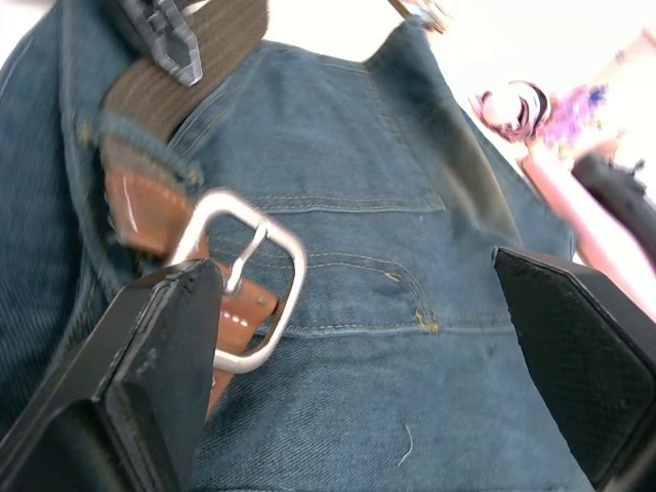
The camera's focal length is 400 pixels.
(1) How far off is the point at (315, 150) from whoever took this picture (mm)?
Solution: 255 mm
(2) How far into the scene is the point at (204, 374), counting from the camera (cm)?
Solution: 8.4 cm
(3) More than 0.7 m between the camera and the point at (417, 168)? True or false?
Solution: false
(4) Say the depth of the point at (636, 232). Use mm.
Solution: 437 mm
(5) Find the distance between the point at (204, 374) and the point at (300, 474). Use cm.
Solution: 6.8 cm
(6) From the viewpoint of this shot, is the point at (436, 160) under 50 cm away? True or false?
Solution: true
